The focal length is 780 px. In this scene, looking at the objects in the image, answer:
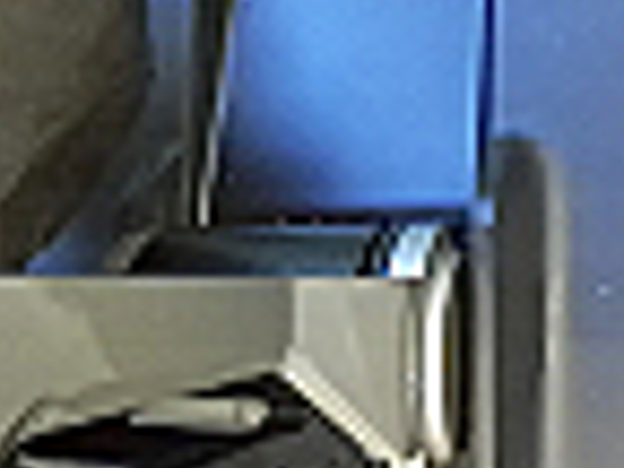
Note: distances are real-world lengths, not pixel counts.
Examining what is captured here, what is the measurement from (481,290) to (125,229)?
241 mm

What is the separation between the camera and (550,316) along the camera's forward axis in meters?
0.368

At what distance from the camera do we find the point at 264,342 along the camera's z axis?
243 millimetres

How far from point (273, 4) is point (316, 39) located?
0.044 m

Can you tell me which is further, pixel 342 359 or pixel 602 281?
pixel 602 281

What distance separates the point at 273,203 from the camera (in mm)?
471

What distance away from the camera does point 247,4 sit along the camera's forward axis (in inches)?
20.82

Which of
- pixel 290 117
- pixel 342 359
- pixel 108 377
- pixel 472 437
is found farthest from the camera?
pixel 290 117

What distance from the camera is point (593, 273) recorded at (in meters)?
0.365

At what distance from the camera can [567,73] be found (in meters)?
0.386

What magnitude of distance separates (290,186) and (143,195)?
3.68 inches

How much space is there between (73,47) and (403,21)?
0.689ft

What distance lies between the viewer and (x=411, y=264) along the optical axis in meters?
0.331

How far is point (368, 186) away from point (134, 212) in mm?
150

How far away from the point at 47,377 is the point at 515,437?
24.5cm

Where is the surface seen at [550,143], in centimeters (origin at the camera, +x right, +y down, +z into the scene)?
(11.8, -4.5, 38.2)

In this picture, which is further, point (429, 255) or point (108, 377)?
point (429, 255)

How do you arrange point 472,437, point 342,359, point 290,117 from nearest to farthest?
point 342,359
point 472,437
point 290,117

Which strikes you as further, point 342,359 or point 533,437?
point 533,437

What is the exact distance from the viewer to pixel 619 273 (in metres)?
0.361

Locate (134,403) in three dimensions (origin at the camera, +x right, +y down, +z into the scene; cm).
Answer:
(-4.4, 4.3, 20.0)

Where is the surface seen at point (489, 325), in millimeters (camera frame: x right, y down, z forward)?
(82, 42, 355)

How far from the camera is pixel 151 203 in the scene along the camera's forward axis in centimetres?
49.2
